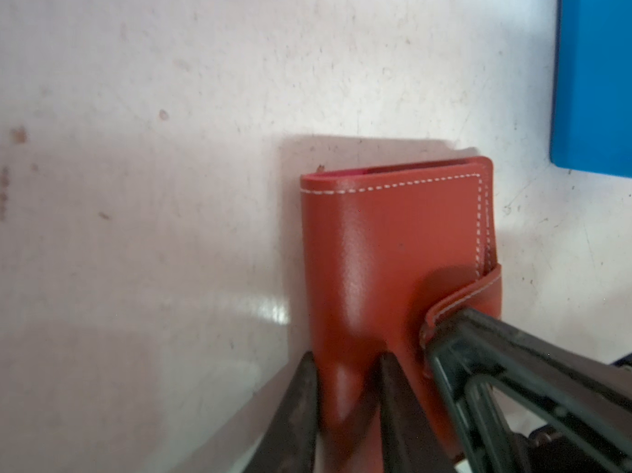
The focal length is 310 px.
the card holder seen at x=392, y=242 lateral side vs the fingertips: Right
remaining stroke from the gripper tips to the card holder seen at x=392, y=242: 1 cm
the card holder seen at x=392, y=242 vertical displacement from TCP boresight, wrist camera: Up: 4 cm
